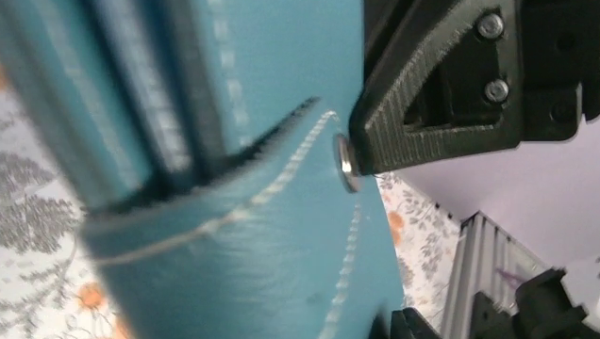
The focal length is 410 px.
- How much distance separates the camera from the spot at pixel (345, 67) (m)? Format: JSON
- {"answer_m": 0.09}
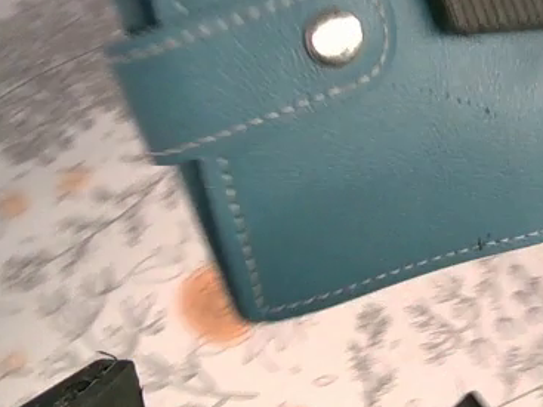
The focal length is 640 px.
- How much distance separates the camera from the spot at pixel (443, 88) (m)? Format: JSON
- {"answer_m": 0.11}
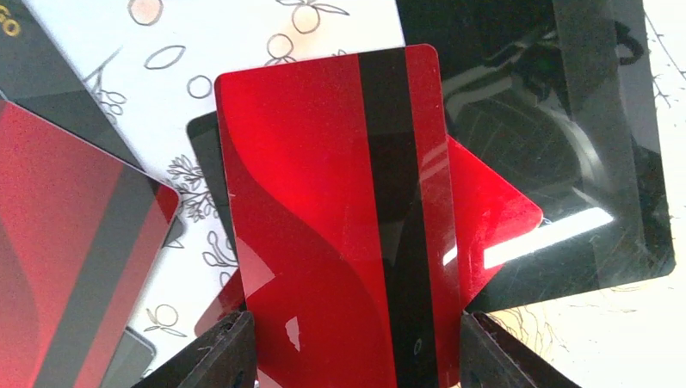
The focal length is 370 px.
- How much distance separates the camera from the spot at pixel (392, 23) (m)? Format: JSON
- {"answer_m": 0.09}
